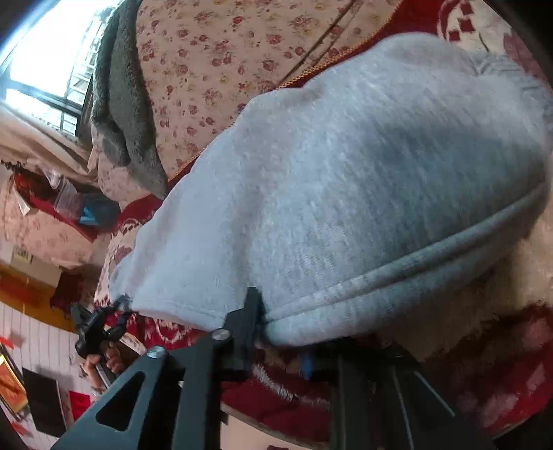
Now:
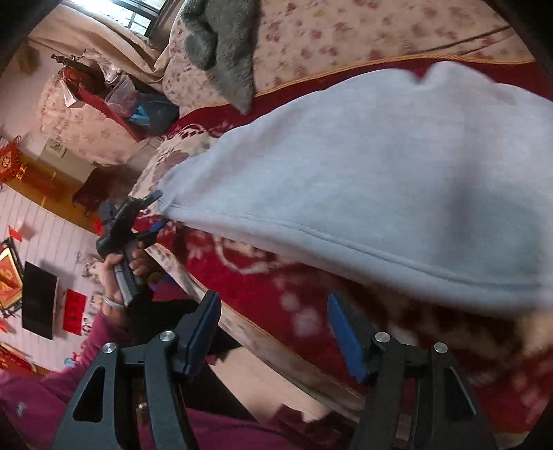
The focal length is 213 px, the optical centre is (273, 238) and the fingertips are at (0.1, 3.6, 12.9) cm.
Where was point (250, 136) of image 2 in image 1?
[152, 230]
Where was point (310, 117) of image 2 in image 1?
[183, 200]
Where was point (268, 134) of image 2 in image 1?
[163, 224]
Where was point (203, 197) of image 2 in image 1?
[139, 289]
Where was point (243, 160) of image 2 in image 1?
[152, 252]
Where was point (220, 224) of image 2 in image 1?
[154, 310]
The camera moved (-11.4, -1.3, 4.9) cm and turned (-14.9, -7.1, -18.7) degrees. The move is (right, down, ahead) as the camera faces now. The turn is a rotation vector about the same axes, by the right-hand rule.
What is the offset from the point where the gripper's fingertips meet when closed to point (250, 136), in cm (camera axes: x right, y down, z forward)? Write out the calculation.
Same point in image 1: (152, 230)
Lens distortion: too large to triangulate
Depth ~ 29.3 cm
Right of the camera ~ -3.4 cm
Down from the camera ~ -15.2 cm
From the fingertips = (right, down, depth) - fingertips = (-3.4, -15.2, 29.3) - (0.1, 3.6, 12.9) = (-3.5, -18.8, 16.4) cm
Would closing now pinch that exact spot? no
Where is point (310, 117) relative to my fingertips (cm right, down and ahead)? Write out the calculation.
Same point in image 1: (183, 200)
Lens distortion: too large to triangulate
Depth ~ 23.6 cm
Right of the camera ~ 4.8 cm
Down from the camera ~ -15.3 cm
From the fingertips = (right, down, depth) - fingertips = (4.8, -15.3, 23.6) - (0.1, 3.6, 12.9) = (4.7, -18.9, 10.7) cm
Would closing now pinch that exact spot? no
